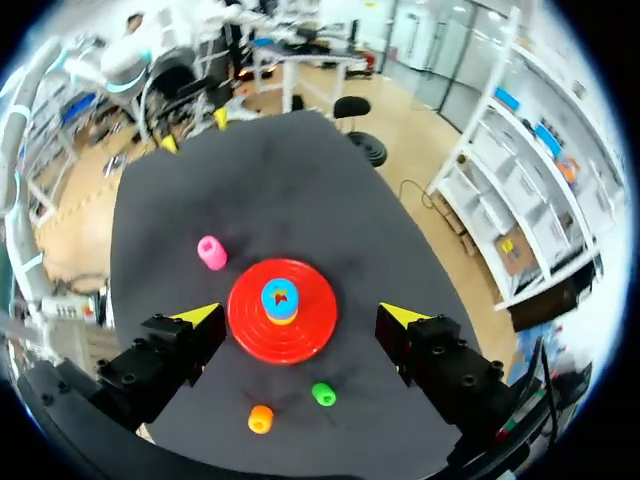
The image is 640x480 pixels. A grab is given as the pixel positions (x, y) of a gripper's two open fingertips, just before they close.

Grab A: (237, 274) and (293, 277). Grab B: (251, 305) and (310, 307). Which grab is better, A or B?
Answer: B

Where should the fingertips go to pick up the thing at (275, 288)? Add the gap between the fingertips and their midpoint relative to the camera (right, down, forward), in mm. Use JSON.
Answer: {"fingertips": [[256, 308], [305, 298]], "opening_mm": 65, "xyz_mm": [-35, 90, 262]}

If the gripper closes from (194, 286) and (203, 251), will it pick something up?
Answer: No

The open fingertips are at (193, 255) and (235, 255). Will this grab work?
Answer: Yes

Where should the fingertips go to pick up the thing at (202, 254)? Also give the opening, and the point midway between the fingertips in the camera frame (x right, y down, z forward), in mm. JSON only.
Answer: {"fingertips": [[201, 266], [227, 244]], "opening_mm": 59, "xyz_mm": [-158, 37, 332]}

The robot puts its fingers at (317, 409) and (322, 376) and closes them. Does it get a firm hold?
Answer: Yes

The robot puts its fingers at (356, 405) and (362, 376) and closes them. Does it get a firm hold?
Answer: No

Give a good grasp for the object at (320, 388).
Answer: [[308, 399], [337, 385]]

